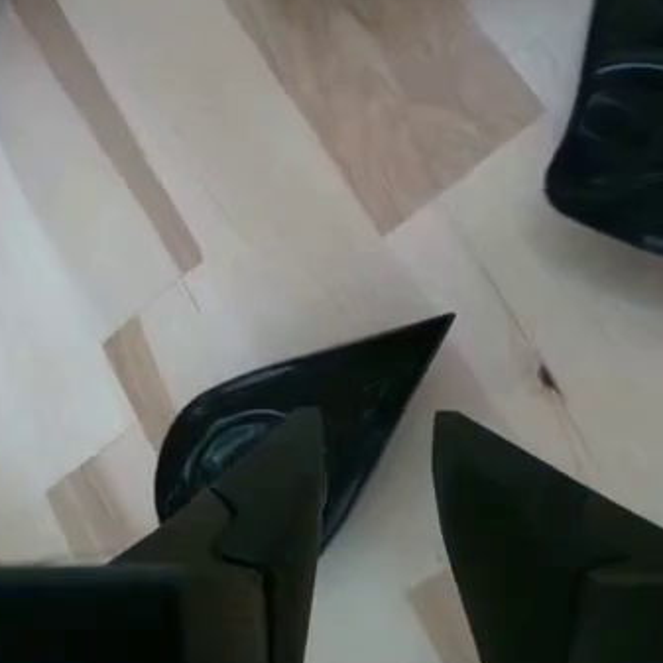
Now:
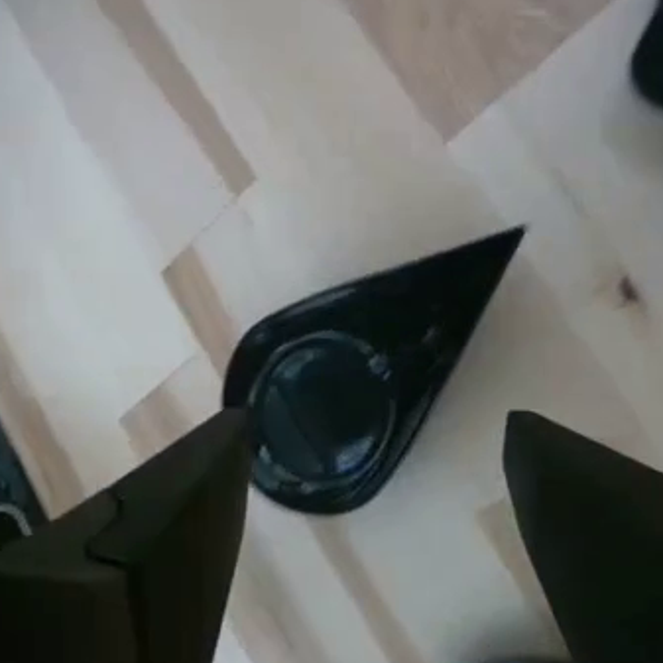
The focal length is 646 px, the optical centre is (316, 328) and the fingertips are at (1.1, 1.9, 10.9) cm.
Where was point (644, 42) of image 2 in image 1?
[555, 161]
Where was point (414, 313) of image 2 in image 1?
[348, 393]
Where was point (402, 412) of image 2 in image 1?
[336, 488]
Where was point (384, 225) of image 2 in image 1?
[324, 308]
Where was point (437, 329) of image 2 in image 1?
[372, 409]
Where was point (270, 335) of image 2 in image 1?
[209, 409]
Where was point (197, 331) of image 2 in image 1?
[135, 404]
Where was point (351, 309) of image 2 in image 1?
[288, 387]
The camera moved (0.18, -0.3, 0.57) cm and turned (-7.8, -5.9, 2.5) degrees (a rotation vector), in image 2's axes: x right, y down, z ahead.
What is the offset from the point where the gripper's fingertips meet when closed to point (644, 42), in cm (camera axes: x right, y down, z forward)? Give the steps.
Match in image 1: (555, 161)
Lens distortion: small
Without the rotation = (555, 161) rotated by (7.8, 5.9, -2.5) degrees = (638, 40)
Disparity in x = 638 - 644 = -6 px, too small to triangulate
Depth: about 10.8 cm
Right of the camera = (x - centre x) * depth / focal length = (644 - 316) * 10.8 / 646 = 5.5 cm
Down from the camera = (y - centre y) * depth / focal length = (42 - 328) * 10.8 / 646 = -4.8 cm
From the fingertips = (right, down, depth) - fingertips = (5.5, -4.8, 10.8) - (1.1, 1.9, 10.9) = (4.4, -6.7, -0.1) cm
Is that point where the fingertips would close? no
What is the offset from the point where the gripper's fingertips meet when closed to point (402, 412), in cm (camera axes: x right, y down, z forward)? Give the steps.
Match in image 1: (336, 488)
Lens distortion: small
Without the rotation = (336, 488) rotated by (7.8, 5.9, -2.5) degrees = (407, 396)
Disparity in y = 396 - 412 = -16 px
Pixels from centre = 396 - 328 = 68 px
Depth = (focal length * move down - pixels from centre * move ahead) / disparity = (646 * (-0.3) - 68 * 0.57) / (-16) = (-193.8 - 38.76) / (-16) = -232.56 / (-16) = 14.5 cm
Right of the camera = (x - centre x) * depth / focal length = (402 - 316) * 14.5 / 646 = 1.9 cm
Down from the camera = (y - centre y) * depth / focal length = (412 - 328) * 14.5 / 646 = 1.9 cm
From the fingertips = (right, down, depth) - fingertips = (1.9, 1.9, 14.5) - (1.1, 1.9, 10.9) = (0.8, 0.0, 3.6) cm
Is that point where the fingertips would close? no
